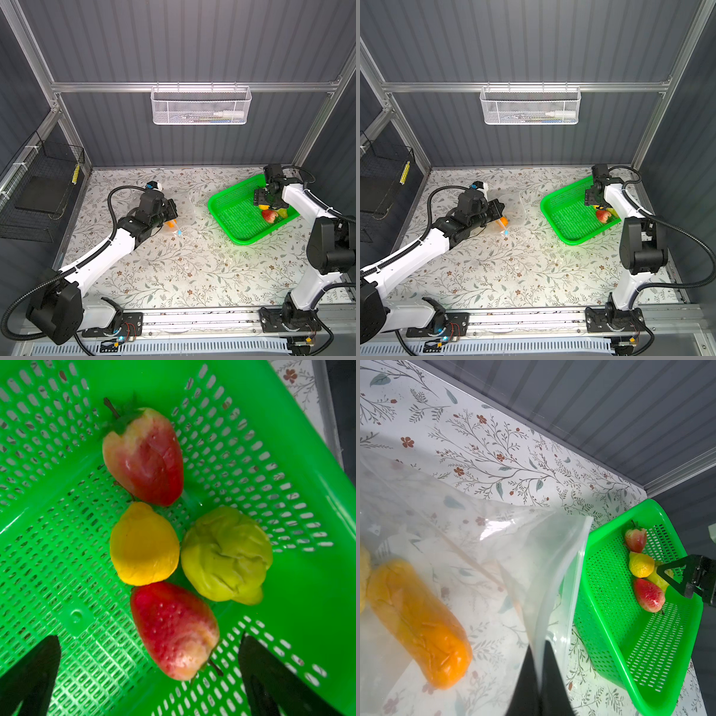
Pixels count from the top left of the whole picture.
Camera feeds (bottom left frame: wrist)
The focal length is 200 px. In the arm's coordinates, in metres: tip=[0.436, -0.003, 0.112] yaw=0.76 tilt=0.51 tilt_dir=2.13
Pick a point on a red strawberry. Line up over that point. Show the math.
Red strawberry: at (172, 630)
Where the gripper would land: (138, 601)
Error right in the image ~ 0.024 m
Error up in the image ~ -0.016 m
Image right, in the arm's axes = (cos(yaw), sin(yaw)) = (cos(0.76), sin(0.76)) = (0.725, 0.689)
Image up, in the arm's axes = (-sin(yaw), cos(yaw)) = (-0.689, 0.725)
Move = error right * image right + error up * image up = 0.024 * (0.725, 0.689) + (-0.016) * (-0.689, 0.725) = (0.028, 0.005) m
Goal = tip + move = (0.436, -0.003) + (0.028, 0.005) = (0.464, 0.002) m
Length of the move = sqrt(0.028**2 + 0.005**2) = 0.028 m
Lined up already (within 0.02 m)? 0.028 >= 0.02, so no
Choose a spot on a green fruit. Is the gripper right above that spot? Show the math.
Green fruit: at (227, 554)
Where the gripper would land: (138, 601)
Error right in the image ~ 0.058 m
Error up in the image ~ 0.038 m
Image right, in the arm's axes = (cos(yaw), sin(yaw)) = (cos(0.76), sin(0.76)) = (0.725, 0.689)
Image up, in the arm's axes = (-sin(yaw), cos(yaw)) = (-0.689, 0.725)
Move = error right * image right + error up * image up = 0.058 * (0.725, 0.689) + 0.038 * (-0.689, 0.725) = (0.016, 0.068) m
Goal = tip + move = (0.436, -0.003) + (0.016, 0.068) = (0.452, 0.065) m
Length of the move = sqrt(0.016**2 + 0.068**2) = 0.070 m
Lined up (within 0.02 m)? 0.070 >= 0.02, so no
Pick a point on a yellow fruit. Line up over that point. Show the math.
Yellow fruit: at (144, 544)
Where the gripper would land: (138, 601)
Error right in the image ~ 0.002 m
Error up in the image ~ 0.044 m
Image right, in the arm's axes = (cos(yaw), sin(yaw)) = (cos(0.76), sin(0.76)) = (0.725, 0.689)
Image up, in the arm's axes = (-sin(yaw), cos(yaw)) = (-0.689, 0.725)
Move = error right * image right + error up * image up = 0.002 * (0.725, 0.689) + 0.044 * (-0.689, 0.725) = (-0.029, 0.033) m
Goal = tip + move = (0.436, -0.003) + (-0.029, 0.033) = (0.407, 0.030) m
Length of the move = sqrt((-0.029)**2 + 0.033**2) = 0.044 m
Lined up already (within 0.02 m)? 0.044 >= 0.02, so no
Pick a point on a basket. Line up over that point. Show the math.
Basket: at (338, 483)
Where the gripper would land: (138, 601)
Error right in the image ~ 0.103 m
Error up in the image ~ 0.076 m
Image right, in the arm's axes = (cos(yaw), sin(yaw)) = (cos(0.76), sin(0.76)) = (0.725, 0.689)
Image up, in the arm's axes = (-sin(yaw), cos(yaw)) = (-0.689, 0.725)
Move = error right * image right + error up * image up = 0.103 * (0.725, 0.689) + 0.076 * (-0.689, 0.725) = (0.022, 0.126) m
Goal = tip + move = (0.436, -0.003) + (0.022, 0.126) = (0.458, 0.123) m
Length of the move = sqrt(0.022**2 + 0.126**2) = 0.128 m
Lined up already (within 0.02 m)? 0.128 >= 0.02, so no
